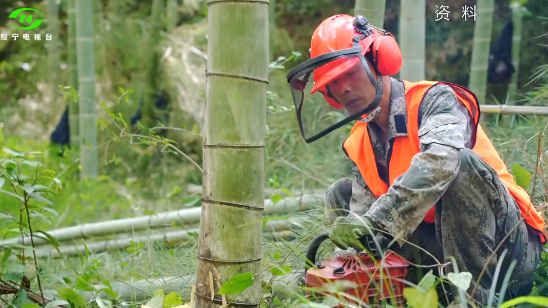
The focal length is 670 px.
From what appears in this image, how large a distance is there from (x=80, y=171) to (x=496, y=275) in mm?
6102

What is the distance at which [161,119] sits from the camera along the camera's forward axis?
29.6ft

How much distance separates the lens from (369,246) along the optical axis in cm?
244

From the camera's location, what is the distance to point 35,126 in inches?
413

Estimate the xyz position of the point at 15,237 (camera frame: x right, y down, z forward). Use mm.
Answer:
(-1669, 542, 4316)

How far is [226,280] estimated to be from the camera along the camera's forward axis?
2.12 m

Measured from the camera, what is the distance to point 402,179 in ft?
7.51

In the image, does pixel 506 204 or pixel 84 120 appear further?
pixel 84 120

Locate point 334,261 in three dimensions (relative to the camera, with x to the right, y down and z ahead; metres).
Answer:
(0.22, 0.38, 2.36)

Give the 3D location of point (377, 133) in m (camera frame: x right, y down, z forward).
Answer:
(0.42, -0.08, 2.72)

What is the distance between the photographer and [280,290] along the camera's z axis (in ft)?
8.90

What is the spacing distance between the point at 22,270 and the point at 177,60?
6669 mm

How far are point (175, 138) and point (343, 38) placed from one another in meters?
6.38

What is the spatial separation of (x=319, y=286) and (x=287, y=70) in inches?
259

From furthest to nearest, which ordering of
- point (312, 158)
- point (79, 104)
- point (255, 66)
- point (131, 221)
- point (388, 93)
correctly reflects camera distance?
point (79, 104)
point (312, 158)
point (131, 221)
point (388, 93)
point (255, 66)

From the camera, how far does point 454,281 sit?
5.37 ft

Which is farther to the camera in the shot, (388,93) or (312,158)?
(312,158)

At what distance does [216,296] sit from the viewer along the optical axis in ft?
7.09

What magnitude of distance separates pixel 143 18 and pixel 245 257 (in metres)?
9.49

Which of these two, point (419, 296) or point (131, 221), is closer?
point (419, 296)

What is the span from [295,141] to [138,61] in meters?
5.40

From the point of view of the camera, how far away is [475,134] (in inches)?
103

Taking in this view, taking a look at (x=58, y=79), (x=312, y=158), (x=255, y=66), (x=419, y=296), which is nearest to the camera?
(x=419, y=296)
